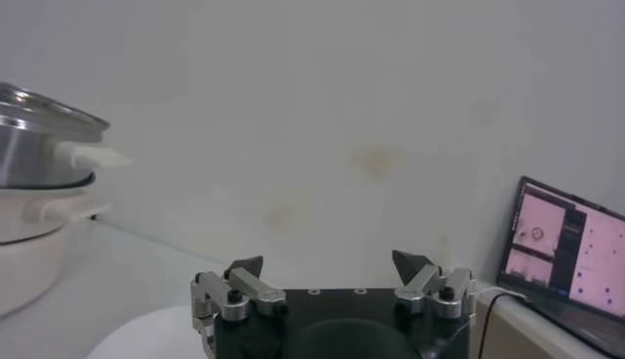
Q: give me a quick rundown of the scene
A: A black and silver two-finger gripper sits at the bottom of the view, facing a plain pale wall with a few faint stains. Stacked cookware is on the left, and an open laptop is on the right with some cables nearby.
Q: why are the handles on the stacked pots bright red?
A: They aren't red, the pot handles are white.
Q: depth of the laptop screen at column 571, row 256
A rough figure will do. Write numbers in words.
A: Seven hundred thirty-four millimetres.
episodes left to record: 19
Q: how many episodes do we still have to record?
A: There are 19 episodes left to record.
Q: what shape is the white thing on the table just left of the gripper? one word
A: Round
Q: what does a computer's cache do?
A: It keeps recently or often used data close at hand so it can be accessed faster.
